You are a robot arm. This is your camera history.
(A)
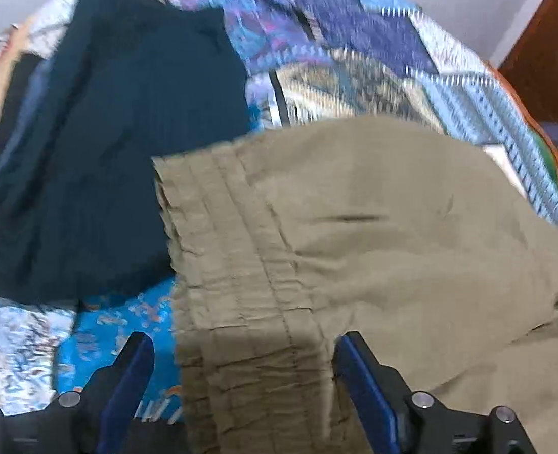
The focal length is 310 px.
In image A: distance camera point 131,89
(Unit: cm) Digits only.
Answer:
23.4
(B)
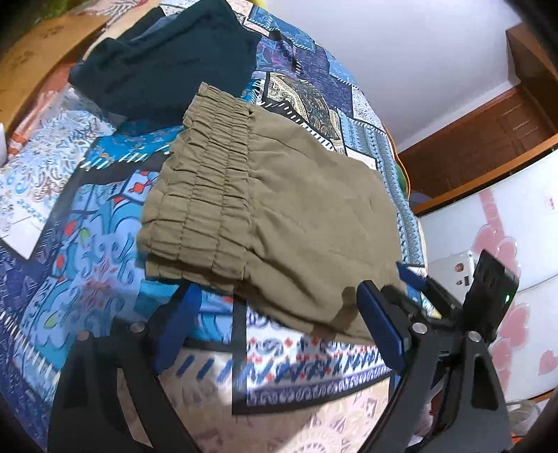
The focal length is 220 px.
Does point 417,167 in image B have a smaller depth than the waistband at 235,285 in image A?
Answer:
no
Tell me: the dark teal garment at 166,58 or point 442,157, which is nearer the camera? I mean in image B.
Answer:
dark teal garment at 166,58
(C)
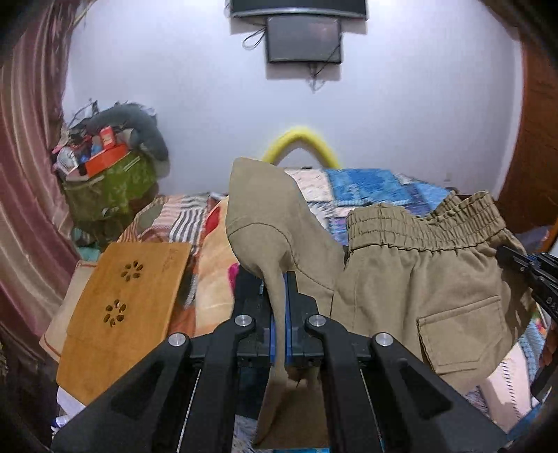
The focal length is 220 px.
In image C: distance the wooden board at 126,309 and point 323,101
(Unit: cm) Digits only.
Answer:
130.0
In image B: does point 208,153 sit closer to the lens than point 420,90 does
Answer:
yes
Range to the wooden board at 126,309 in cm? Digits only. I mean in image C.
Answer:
38.0
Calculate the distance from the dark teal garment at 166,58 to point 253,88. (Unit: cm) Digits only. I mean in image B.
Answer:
14.8
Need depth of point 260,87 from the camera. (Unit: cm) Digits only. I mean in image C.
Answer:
101.9
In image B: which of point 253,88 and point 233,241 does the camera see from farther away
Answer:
point 253,88
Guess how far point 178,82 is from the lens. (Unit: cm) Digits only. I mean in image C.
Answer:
95.1
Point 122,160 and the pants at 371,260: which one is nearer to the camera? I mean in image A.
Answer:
pants at 371,260
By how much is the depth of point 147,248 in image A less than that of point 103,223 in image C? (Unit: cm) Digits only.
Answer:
88.8
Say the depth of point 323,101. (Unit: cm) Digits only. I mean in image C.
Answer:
107.2
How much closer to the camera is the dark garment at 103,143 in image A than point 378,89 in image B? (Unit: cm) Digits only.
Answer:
121.7
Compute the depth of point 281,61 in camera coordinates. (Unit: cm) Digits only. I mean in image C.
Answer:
87.5
